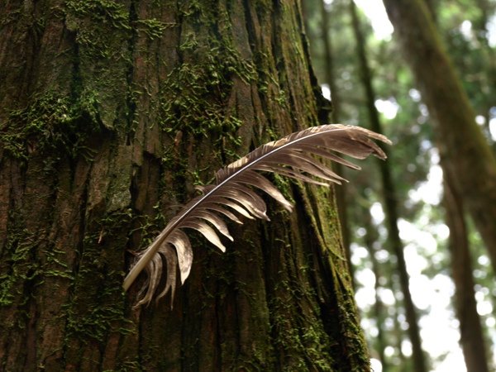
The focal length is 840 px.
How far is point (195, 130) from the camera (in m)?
0.662
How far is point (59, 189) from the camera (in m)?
0.625
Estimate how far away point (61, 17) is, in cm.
67.3
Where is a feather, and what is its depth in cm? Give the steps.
Pixel: (245, 196)
Edge pixels: (123, 285), (356, 126)
Span in pixels = sqrt((356 - 123)^2 + (285 - 126)^2) = 282 px
Real span: about 21.0 cm
Depth = focal length * real span / span in pixels = 840 * 21.0 / 282 = 62.6 cm
